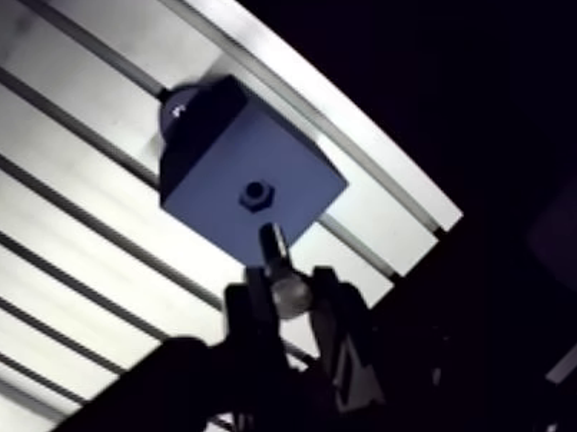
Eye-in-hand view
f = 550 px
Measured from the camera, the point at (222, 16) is 12 in away.
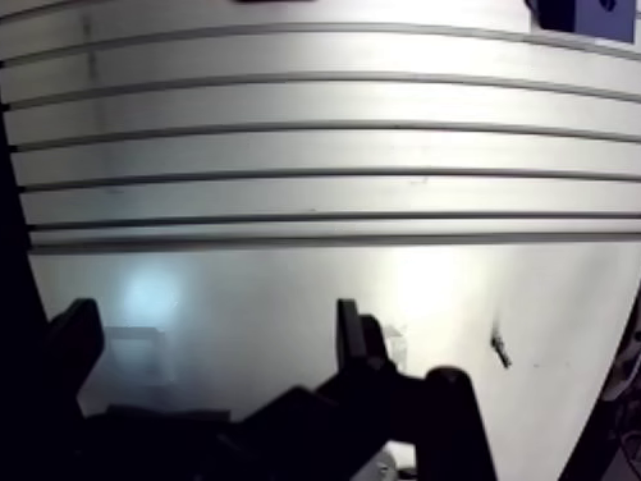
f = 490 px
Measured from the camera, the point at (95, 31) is 17 in away.
